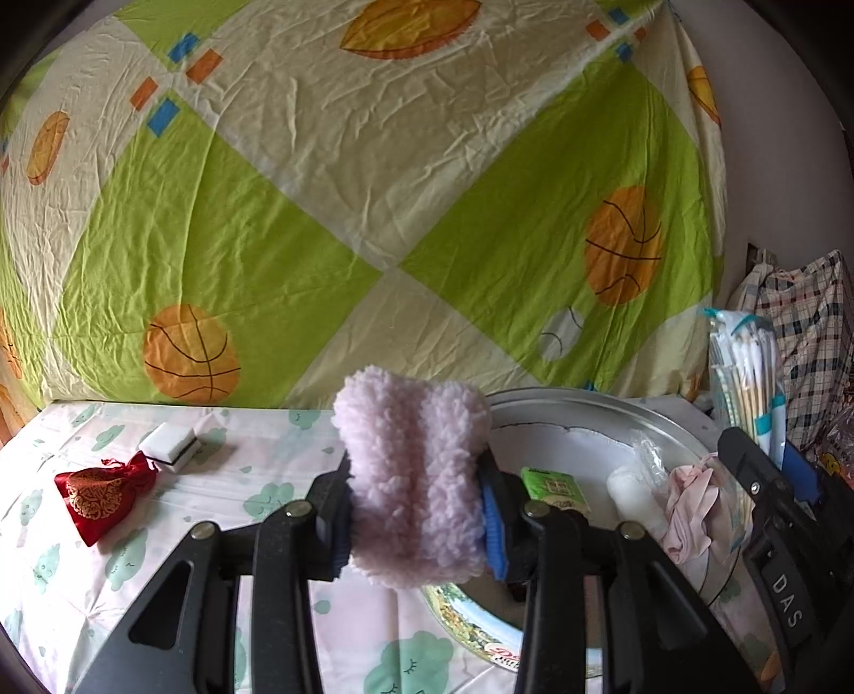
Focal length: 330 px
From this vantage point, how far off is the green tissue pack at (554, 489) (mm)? 218mm
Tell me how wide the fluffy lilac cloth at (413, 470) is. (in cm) 3.7cm
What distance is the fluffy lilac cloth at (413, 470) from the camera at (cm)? 9.4cm
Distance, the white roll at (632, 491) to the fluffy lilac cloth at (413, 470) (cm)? 23.0cm
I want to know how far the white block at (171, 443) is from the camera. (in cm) 26.5cm
